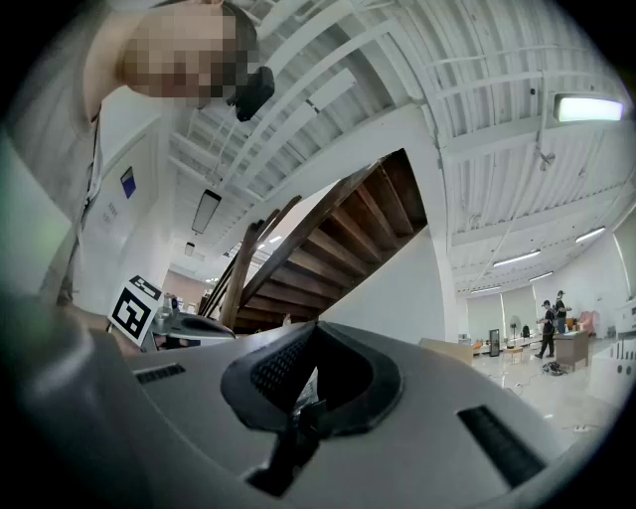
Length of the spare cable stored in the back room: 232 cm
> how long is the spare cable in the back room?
The spare cable is 232 cm long.
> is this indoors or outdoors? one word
Indoors
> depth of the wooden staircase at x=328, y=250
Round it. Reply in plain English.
1.4 m or so.
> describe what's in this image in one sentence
A fisheye view over a grey surface with a black gripper-like part in the middle, a person with a blurred face leaning in at upper left, a wooden staircase behind, and two people in the background on the right.
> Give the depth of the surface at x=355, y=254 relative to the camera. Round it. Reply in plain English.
About 1.8 m from the camera.
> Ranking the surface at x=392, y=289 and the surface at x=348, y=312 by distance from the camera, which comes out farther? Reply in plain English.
The surface at x=348, y=312 is more distant.
